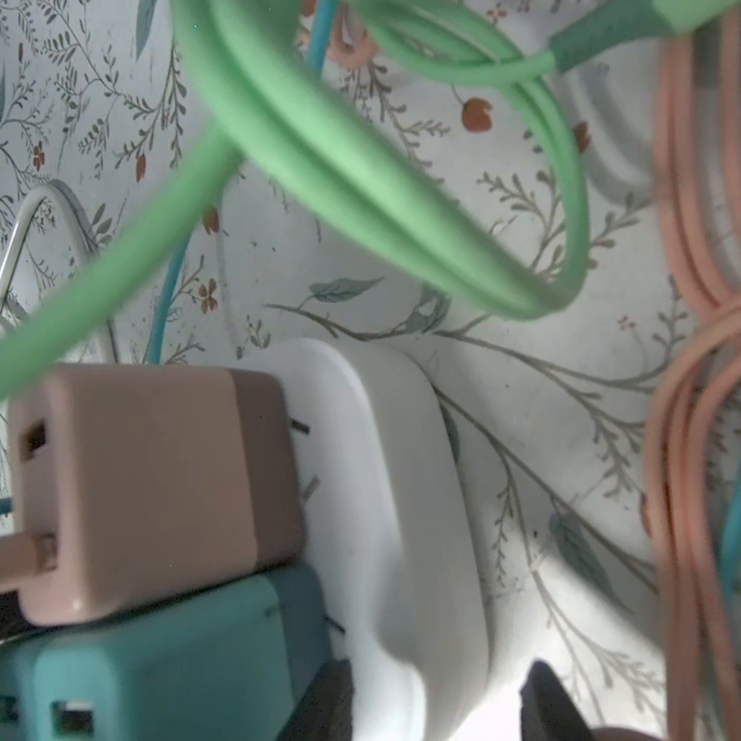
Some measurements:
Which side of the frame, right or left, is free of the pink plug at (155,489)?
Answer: Right.
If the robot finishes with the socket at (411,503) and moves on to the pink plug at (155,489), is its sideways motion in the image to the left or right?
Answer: Left.
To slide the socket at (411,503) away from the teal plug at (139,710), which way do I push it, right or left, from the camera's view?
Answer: Right.
